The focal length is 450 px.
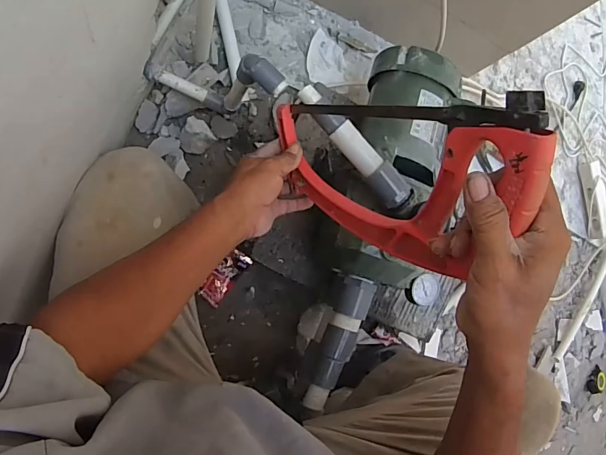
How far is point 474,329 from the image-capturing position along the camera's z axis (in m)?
0.28

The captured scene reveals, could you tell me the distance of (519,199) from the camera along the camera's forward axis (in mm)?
267

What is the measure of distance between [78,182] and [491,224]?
1.707ft

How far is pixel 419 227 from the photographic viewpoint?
376mm

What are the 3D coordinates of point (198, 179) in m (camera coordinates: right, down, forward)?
(-0.191, -0.086, 0.799)

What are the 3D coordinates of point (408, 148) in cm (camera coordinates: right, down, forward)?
(15.3, -10.8, 62.0)

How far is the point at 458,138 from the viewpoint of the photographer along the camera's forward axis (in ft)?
1.02

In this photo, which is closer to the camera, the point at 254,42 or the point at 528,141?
the point at 528,141

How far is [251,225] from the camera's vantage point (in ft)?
1.60

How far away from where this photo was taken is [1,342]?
0.27m

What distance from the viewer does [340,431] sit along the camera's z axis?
50.4cm

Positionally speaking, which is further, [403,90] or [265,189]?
[403,90]

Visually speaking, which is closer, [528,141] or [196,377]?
[528,141]

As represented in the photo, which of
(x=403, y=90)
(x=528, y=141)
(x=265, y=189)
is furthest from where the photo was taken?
(x=403, y=90)

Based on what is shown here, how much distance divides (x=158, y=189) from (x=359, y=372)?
1.717ft

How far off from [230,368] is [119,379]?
39.5 centimetres

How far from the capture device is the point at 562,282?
101.8 cm

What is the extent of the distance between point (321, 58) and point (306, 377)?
591 mm

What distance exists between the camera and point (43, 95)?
1.041 feet

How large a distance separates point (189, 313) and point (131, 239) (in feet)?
0.40

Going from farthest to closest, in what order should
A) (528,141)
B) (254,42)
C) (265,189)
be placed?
1. (254,42)
2. (265,189)
3. (528,141)

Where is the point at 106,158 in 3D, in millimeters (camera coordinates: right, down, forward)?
(-279, -94, 587)

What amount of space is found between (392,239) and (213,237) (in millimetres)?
178
